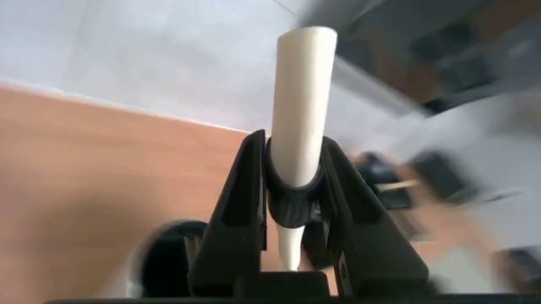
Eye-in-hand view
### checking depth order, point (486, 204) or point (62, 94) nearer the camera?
Point (62, 94).

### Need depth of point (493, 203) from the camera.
Approx. 50.9 inches.

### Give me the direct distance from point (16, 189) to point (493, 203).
Approx. 67.6 inches.

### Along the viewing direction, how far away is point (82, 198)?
Approx. 18.6 inches.

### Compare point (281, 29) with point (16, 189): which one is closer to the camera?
Point (16, 189).

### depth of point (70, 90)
Approx. 24.5 inches.

